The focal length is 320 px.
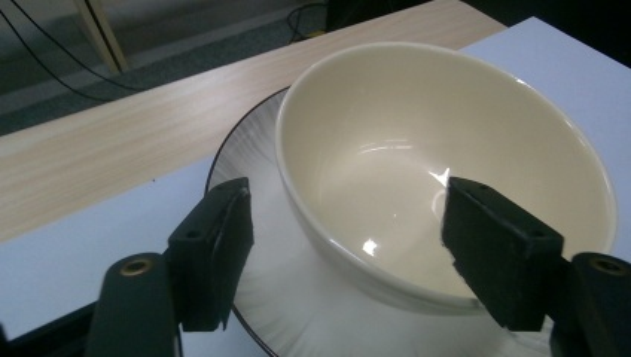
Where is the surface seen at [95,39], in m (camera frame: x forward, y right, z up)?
(1.116, -0.766, 0.486)

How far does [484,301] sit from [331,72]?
0.104 metres

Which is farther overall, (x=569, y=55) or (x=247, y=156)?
(x=569, y=55)

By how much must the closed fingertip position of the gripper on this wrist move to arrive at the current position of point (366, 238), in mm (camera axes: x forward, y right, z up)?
(54, 17, -24)

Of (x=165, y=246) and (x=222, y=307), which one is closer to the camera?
(x=222, y=307)

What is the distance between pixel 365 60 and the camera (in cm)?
14.7

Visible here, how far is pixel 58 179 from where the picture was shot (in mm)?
202

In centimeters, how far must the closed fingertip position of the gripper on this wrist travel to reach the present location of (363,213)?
6.6

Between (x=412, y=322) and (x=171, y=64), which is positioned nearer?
(x=412, y=322)

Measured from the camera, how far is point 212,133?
23.5 centimetres

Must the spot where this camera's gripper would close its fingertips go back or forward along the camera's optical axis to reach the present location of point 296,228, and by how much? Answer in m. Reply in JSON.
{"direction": "forward", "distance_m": 0.053}

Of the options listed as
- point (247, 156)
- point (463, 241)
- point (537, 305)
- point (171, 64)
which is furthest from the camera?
point (171, 64)

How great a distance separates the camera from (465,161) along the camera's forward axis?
0.171 meters

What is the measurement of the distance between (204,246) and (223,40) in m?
1.546

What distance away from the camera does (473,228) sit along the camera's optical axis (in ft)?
0.270

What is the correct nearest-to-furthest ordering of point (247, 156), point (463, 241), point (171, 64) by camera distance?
point (463, 241), point (247, 156), point (171, 64)

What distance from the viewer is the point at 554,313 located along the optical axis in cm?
6.5

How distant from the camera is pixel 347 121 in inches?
6.55

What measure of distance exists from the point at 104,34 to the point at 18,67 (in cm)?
27.7

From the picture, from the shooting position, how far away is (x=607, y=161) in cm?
22.1

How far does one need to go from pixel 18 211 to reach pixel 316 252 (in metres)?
0.177

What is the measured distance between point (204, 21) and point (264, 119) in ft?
4.782

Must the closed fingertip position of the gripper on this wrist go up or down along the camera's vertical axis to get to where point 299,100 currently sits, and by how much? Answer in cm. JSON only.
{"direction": "up", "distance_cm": 4.0}

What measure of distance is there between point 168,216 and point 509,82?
0.581 feet

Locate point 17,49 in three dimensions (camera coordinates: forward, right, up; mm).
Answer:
(998, -927, 401)

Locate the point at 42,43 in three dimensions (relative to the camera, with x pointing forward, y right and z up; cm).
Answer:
(103.3, -88.0, 43.5)

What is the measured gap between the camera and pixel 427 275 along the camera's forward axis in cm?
15.8
